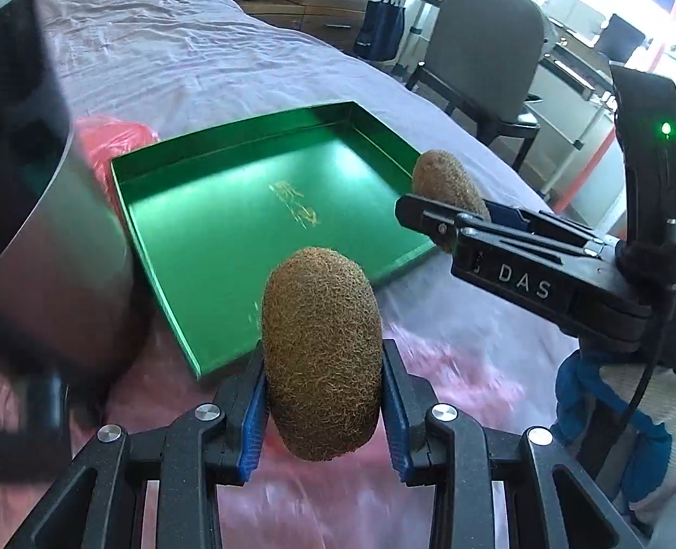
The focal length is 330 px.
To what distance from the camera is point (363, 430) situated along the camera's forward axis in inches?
3.63

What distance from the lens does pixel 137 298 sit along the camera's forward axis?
0.20 m

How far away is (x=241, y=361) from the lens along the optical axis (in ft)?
0.63

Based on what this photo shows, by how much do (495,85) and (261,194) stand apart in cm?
94.7

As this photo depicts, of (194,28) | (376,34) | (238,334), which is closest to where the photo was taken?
(238,334)

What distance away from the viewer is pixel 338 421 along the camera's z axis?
8.9cm

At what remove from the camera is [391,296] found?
271 millimetres

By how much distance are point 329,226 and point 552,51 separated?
1093 mm

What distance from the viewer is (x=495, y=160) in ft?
1.57

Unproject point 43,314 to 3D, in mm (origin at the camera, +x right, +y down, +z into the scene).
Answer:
(-132, 19, 106)

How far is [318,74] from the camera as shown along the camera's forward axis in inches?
19.18

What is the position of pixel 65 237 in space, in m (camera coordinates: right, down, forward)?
(-0.117, -0.015, 0.108)

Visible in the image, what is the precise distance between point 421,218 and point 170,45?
60.6 cm

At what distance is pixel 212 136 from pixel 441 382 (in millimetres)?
305

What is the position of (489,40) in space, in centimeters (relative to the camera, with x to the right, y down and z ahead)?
(47.9, -71.4, 76.6)

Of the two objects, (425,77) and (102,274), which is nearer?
(102,274)

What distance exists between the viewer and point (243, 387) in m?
0.09

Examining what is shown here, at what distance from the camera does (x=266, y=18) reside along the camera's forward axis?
118.2 centimetres

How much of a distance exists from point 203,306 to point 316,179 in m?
0.18

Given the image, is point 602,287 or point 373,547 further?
point 373,547

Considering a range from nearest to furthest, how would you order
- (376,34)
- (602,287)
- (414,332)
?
(602,287), (414,332), (376,34)

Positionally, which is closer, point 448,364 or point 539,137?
point 448,364

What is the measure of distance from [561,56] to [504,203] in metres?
0.86
